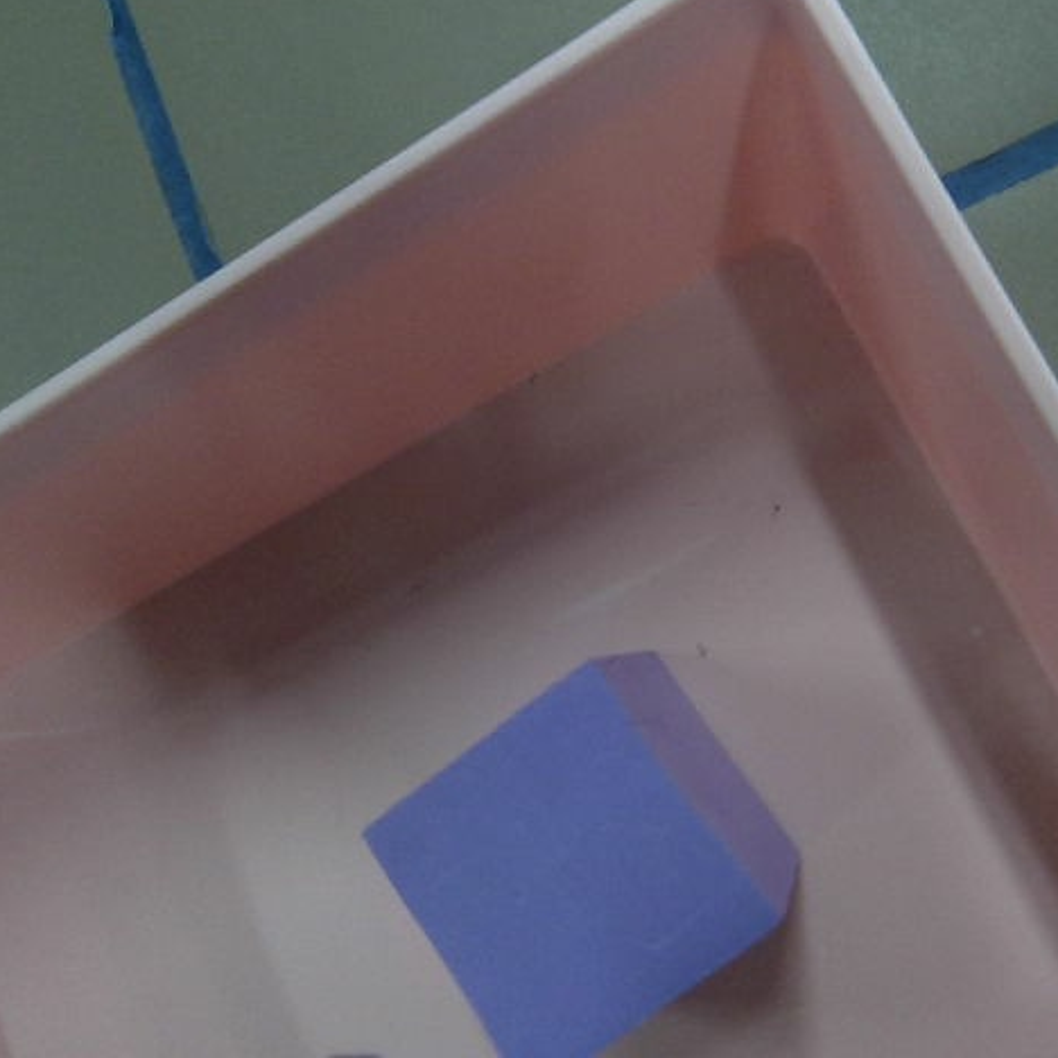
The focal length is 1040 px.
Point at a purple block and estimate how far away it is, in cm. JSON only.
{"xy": [593, 860], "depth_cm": 20.2}
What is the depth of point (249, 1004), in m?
0.284
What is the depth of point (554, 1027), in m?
0.202
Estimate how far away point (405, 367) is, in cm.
24.2
